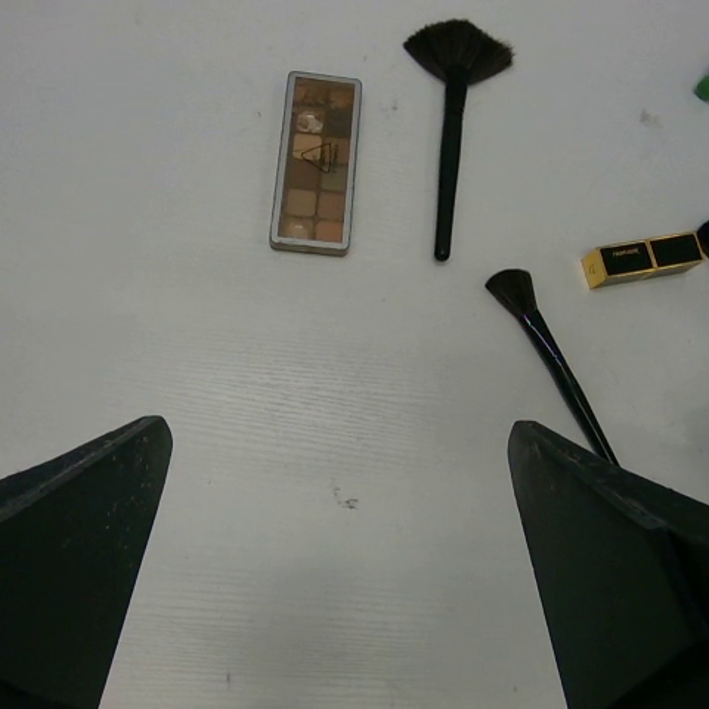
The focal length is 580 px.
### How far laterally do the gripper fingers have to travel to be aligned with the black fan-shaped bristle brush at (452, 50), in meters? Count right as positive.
0.072

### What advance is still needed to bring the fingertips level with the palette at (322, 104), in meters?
0.307

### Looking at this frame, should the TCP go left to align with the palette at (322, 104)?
Yes.

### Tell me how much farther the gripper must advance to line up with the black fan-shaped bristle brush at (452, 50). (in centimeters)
35.5

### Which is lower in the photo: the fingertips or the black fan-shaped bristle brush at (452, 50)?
The fingertips.

